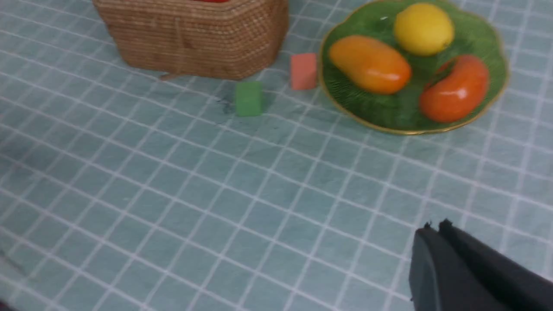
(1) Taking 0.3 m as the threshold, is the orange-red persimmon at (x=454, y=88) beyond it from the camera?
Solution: Yes.
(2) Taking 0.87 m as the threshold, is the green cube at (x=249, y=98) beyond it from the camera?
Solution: No.
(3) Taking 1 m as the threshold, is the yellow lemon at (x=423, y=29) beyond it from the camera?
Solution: No.
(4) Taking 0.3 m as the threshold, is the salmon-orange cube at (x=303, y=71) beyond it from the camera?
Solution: Yes.
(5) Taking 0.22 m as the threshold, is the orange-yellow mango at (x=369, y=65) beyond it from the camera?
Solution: Yes.
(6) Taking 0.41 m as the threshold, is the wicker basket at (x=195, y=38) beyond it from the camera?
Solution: Yes.
